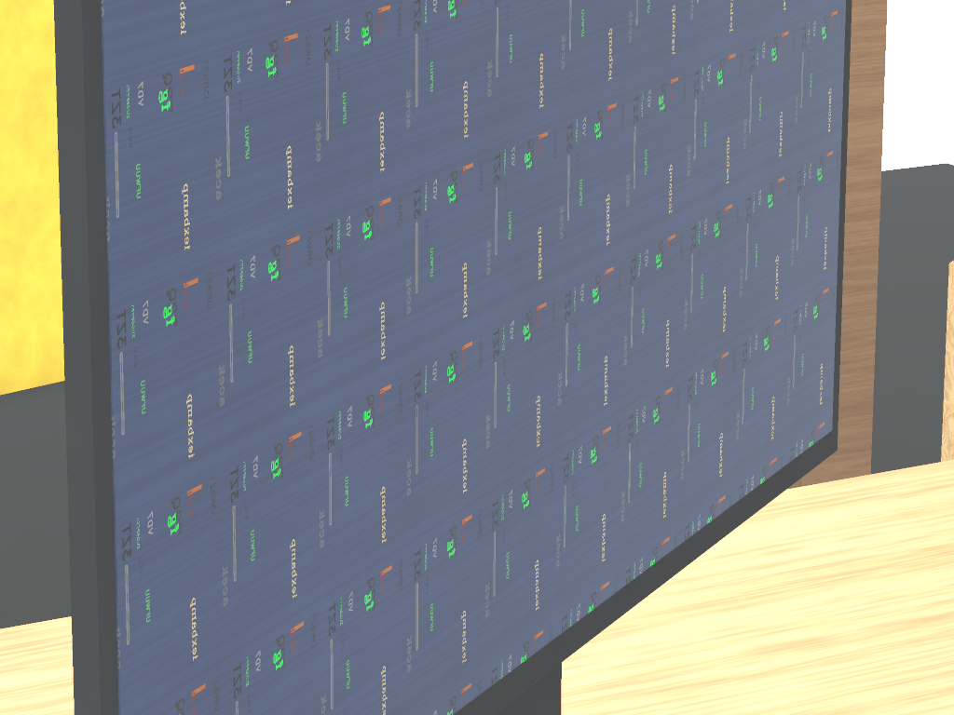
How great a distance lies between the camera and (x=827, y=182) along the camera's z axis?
134.2 cm

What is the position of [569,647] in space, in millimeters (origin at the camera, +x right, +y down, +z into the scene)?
(32, 100, 1148)

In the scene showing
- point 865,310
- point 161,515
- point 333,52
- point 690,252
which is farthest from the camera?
point 865,310

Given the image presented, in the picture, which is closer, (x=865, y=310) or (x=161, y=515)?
(x=161, y=515)

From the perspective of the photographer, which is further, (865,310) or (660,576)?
(865,310)

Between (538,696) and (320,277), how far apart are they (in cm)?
25.9

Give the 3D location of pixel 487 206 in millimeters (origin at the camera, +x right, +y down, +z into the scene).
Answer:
(3, -47, 1043)

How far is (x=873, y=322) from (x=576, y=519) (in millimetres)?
1753

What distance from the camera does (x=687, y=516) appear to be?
1.238 metres

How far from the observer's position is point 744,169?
4.109 feet

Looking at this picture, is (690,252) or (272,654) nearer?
(272,654)

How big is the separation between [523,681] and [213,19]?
323 mm

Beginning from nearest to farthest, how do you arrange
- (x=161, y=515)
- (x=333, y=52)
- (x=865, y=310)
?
(x=161, y=515) → (x=333, y=52) → (x=865, y=310)

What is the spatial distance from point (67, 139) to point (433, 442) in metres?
0.235

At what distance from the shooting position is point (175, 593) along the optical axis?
888mm

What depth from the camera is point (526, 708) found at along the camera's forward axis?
114.4 cm

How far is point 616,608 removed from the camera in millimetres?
1184

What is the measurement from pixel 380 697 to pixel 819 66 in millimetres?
410

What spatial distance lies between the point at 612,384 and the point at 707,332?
91 mm

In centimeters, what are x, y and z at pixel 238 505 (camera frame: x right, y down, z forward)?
(-6.5, 4.1, 91.5)

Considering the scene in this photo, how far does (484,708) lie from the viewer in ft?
3.567

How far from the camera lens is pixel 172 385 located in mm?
874

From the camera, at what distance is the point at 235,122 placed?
0.889 m
